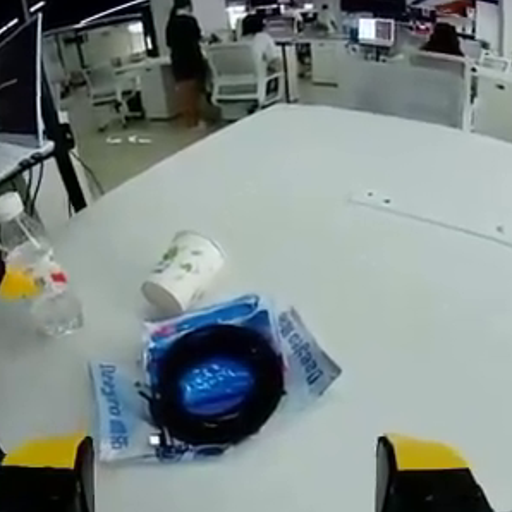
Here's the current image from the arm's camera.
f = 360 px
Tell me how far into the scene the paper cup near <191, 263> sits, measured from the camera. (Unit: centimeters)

Approx. 38.1 centimeters

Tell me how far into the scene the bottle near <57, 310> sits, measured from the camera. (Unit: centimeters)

Approx. 36.1 centimeters

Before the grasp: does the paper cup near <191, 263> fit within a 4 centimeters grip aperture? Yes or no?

No

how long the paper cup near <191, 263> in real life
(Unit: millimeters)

Approx. 91 millimeters

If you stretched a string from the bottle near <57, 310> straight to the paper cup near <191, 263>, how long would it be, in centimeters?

Approx. 15.5 centimeters

